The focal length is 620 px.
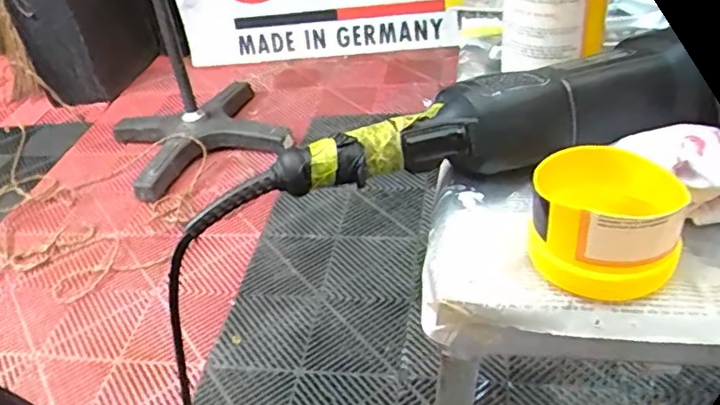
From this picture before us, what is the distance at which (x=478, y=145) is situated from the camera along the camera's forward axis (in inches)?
17.59

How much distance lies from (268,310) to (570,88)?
1.028 meters

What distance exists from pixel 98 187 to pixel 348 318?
0.933 meters

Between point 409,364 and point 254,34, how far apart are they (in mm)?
1465

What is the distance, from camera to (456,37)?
2158 mm

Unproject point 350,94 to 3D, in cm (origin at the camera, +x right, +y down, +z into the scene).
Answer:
(-3.1, -35.5, 203.8)

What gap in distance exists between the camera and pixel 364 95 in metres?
2.020

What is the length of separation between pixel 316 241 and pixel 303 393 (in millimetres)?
420

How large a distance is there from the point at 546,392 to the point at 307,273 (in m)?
0.574

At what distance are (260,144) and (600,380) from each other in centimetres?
108.7

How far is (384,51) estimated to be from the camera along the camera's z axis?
219.0 centimetres

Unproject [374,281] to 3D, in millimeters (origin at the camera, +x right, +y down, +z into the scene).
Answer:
(33, 178, 1388)

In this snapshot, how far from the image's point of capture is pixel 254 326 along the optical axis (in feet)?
4.341

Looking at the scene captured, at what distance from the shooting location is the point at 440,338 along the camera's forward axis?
0.398 m

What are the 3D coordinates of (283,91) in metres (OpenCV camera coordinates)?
(-0.264, -0.382, 2.125)

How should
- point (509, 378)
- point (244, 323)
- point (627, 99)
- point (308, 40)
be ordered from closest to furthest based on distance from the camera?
point (627, 99)
point (509, 378)
point (244, 323)
point (308, 40)

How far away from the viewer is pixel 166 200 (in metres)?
1.683

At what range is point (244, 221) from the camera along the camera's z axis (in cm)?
155.3

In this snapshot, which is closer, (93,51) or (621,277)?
(621,277)

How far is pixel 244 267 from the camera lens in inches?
57.18

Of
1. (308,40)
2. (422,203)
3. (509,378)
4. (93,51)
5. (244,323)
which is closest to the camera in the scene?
(509,378)

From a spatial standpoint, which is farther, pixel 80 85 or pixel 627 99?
pixel 80 85

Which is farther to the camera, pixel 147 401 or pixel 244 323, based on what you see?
pixel 244 323
